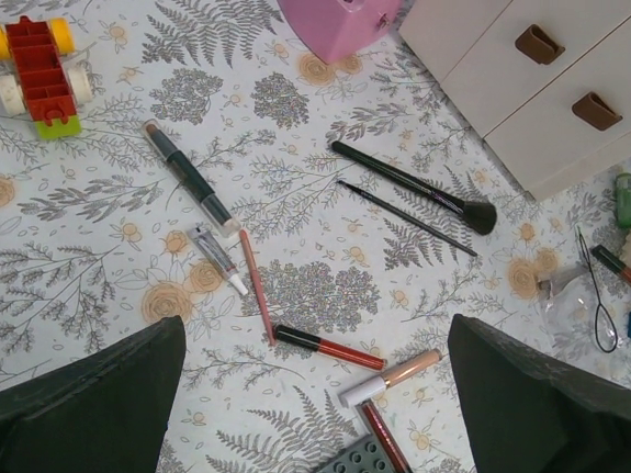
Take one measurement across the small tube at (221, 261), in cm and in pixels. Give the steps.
Physical size ≈ 7.2 cm
Endpoints: (195, 228), (247, 293)
Apparent size = √((247 − 195)² + (293 − 228)²) = 83 px
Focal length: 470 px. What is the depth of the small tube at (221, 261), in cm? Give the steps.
Depth = focal length × physical size / apparent size = 470 × 7.2 / 83 = 40.8 cm
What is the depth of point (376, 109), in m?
0.51
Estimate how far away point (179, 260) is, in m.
0.40
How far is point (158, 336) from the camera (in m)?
0.13
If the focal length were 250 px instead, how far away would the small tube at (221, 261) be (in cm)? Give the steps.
Depth = focal length × physical size / apparent size = 250 × 7.2 / 83 = 21.7 cm
